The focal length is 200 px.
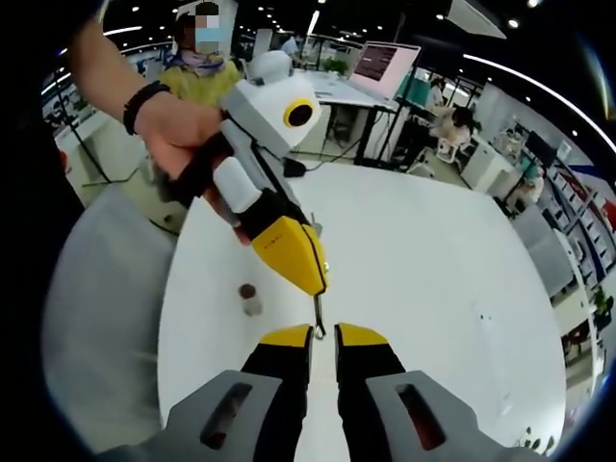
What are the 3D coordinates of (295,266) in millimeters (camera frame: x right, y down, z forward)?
(-12, 17, 109)

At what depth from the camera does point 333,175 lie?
502 millimetres

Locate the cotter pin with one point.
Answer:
(318,310)

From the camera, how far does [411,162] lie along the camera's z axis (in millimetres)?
2104

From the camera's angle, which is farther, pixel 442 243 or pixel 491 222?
pixel 491 222

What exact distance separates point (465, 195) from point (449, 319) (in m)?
0.563

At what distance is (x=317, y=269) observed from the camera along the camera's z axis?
11.3cm

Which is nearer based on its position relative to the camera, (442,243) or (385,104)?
(442,243)

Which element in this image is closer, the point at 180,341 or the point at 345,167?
the point at 180,341

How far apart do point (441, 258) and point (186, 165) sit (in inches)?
18.59

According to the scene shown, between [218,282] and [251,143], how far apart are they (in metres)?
0.214

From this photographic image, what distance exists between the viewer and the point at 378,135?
184.6 centimetres

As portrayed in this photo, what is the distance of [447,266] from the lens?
0.379 m

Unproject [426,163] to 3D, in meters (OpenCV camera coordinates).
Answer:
(1.610, -1.067, 2.592)

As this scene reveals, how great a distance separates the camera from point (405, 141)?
2.034 m

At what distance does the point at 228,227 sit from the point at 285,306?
0.174 metres

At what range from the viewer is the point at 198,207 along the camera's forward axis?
0.354 metres

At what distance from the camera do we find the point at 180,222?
1059 millimetres
